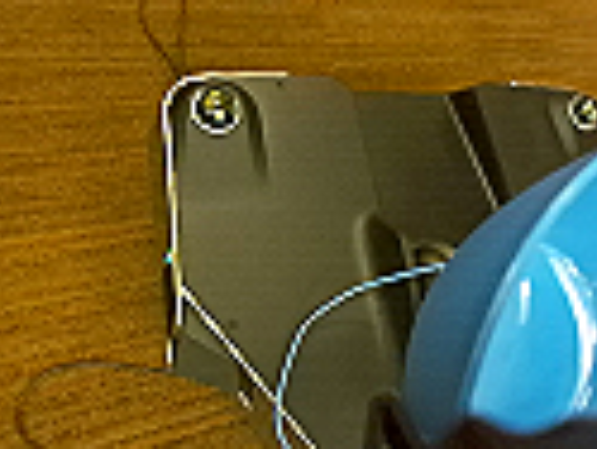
(1) Does the point at (499, 145) appear closer to the camera than the point at (245, 226) in this picture? Answer yes or no.
Solution: no
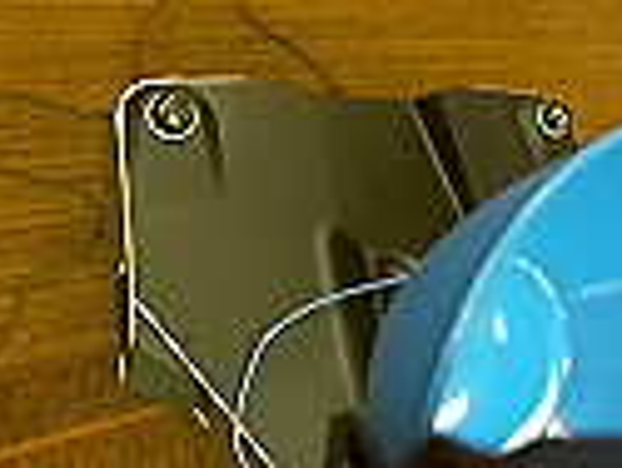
(2) Does the point at (126, 336) appear closer to the camera than the deep blue bowl near (569, 311) in this picture? Answer yes or no.
Solution: no
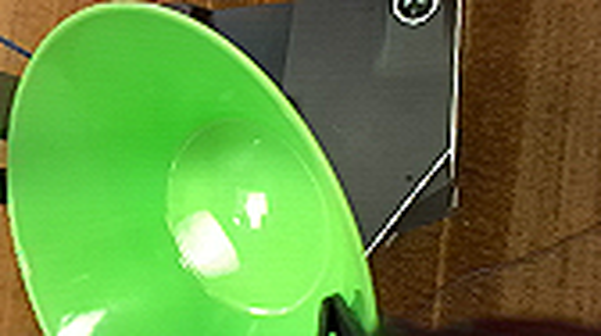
(3) Does the point at (406, 44) appear closer to the camera than the wide lime-green bowl near (180, 198) in this picture? Answer yes or no.
Solution: no
